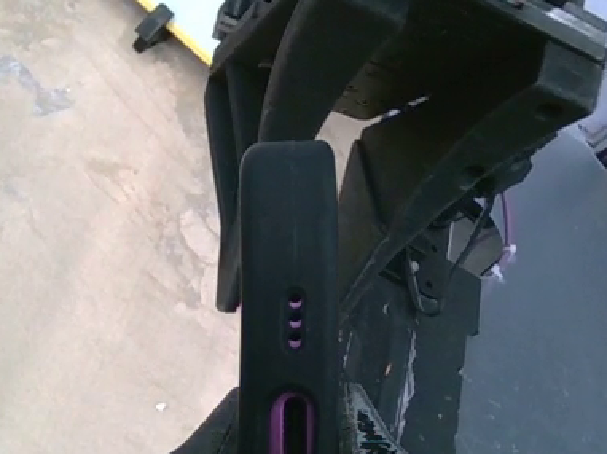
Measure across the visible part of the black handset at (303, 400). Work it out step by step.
Physical size ≈ 1.3 cm
Edges: (239, 399), (338, 402)
Size in pixels = √((338 − 239)² + (402 − 399)²) = 99 px
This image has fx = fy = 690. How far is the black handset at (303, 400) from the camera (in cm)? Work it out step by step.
Depth = focal length × physical size ÷ size in pixels = 690 × 1.3 ÷ 99 = 9.1 cm
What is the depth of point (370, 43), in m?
0.158
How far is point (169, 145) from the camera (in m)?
0.509
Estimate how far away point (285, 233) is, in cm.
9.2
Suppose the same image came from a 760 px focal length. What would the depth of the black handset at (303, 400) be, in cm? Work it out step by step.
Depth = focal length × physical size ÷ size in pixels = 760 × 1.3 ÷ 99 = 10.0 cm
